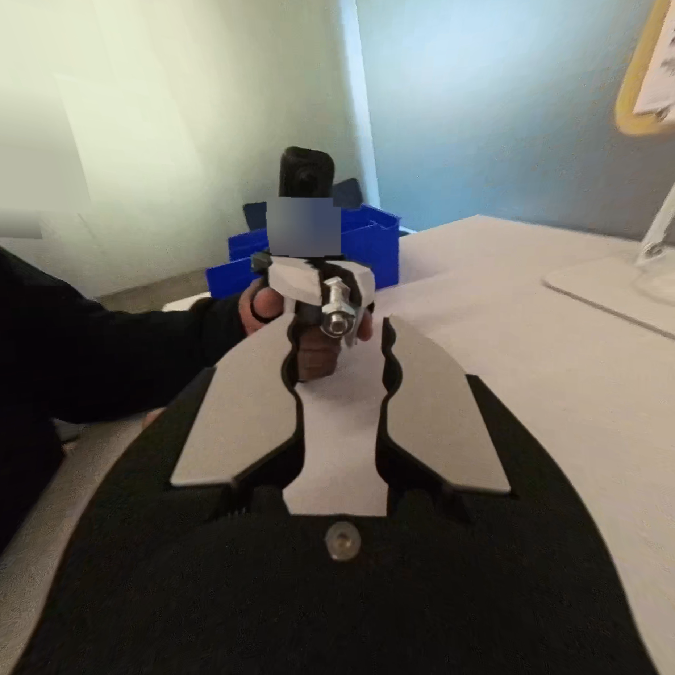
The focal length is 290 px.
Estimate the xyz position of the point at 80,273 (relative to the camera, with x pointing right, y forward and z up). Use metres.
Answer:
(-1.018, 1.169, 0.258)

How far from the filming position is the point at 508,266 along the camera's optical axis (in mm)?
427

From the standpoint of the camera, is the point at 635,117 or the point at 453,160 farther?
the point at 453,160

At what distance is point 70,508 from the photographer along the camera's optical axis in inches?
9.33

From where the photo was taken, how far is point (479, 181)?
2.248ft

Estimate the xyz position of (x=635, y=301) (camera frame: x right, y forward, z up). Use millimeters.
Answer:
(303, 293, 37)

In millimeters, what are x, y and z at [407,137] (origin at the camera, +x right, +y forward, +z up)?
(222, 921, 636)

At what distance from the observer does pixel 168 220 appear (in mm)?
1171

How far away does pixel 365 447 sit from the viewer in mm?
223

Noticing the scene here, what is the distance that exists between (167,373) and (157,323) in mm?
56

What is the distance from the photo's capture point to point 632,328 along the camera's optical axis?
26.7 cm

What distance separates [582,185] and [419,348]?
1.907 ft

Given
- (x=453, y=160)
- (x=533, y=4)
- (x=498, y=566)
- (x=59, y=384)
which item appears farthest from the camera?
(x=453, y=160)

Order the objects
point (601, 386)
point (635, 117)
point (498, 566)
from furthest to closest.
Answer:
point (635, 117), point (601, 386), point (498, 566)

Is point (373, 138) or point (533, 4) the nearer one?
point (533, 4)

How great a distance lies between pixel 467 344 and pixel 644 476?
0.16 meters

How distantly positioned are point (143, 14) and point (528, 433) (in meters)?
1.47

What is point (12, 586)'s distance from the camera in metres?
0.20

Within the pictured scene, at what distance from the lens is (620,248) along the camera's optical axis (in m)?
0.40

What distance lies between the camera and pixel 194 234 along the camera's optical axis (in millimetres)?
1221

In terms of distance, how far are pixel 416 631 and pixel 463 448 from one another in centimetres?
3.6

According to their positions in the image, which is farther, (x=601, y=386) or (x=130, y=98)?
(x=130, y=98)

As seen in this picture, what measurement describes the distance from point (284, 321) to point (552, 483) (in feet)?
0.30
